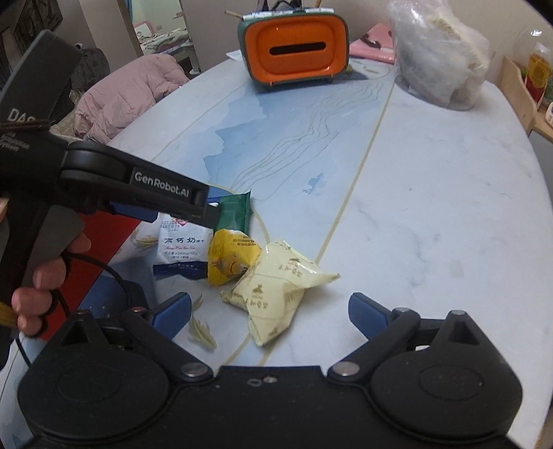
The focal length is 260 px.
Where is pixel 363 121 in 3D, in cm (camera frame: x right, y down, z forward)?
(13.5, -16.9, 33.7)

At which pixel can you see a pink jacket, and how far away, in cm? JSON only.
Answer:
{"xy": [128, 93], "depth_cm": 75.2}

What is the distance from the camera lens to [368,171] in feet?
0.91

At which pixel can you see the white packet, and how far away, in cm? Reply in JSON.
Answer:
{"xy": [180, 249], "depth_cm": 22.7}

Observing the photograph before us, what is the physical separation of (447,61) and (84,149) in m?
0.49

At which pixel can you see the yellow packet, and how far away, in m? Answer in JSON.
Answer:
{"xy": [232, 256], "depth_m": 0.199}

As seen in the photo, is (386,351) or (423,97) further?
(423,97)

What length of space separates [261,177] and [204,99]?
0.28m

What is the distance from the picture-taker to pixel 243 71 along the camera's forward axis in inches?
20.11

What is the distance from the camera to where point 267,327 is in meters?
0.17

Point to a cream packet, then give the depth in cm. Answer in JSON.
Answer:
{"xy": [277, 294], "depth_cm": 17.3}

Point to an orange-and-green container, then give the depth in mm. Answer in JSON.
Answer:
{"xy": [294, 52], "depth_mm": 360}

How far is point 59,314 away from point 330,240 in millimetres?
302

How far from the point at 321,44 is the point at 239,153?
10.23 inches

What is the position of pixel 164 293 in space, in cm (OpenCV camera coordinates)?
(-10.2, 5.5, 22.6)

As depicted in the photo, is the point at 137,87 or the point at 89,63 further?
the point at 89,63

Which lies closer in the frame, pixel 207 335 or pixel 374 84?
pixel 207 335

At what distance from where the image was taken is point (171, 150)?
1.177 feet

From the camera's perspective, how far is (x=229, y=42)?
850 millimetres

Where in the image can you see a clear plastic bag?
[439, 52]

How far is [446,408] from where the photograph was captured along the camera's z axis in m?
0.04

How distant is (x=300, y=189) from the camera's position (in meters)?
0.27

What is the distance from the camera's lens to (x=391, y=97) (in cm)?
37.4
